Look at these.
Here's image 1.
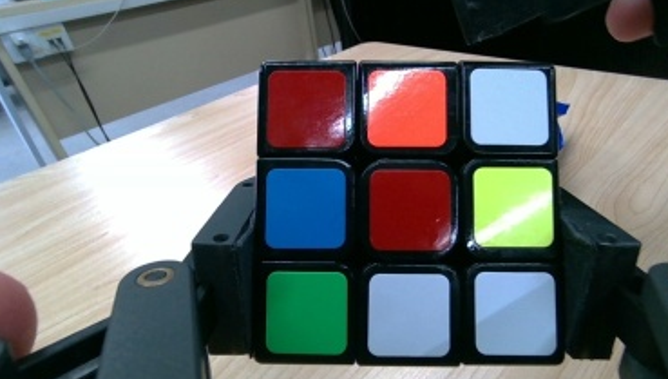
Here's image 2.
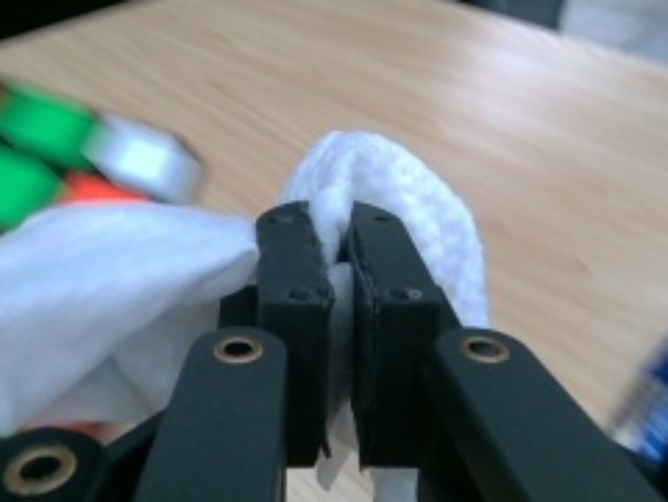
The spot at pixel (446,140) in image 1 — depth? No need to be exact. ~8 centimetres
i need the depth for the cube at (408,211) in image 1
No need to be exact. ~8 centimetres
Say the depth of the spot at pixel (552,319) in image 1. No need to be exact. ~8 centimetres
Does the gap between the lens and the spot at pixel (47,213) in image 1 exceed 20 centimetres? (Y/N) Y
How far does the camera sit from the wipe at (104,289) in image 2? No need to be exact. ~9 centimetres
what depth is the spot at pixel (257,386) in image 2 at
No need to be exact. ~6 centimetres
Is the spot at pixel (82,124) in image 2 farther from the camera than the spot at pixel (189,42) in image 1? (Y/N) N
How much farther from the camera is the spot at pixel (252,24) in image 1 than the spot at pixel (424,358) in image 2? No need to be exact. 158 centimetres
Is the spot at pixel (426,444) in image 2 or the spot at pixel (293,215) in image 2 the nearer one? The spot at pixel (426,444) in image 2
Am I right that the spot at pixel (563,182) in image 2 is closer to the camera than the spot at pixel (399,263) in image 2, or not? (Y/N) N
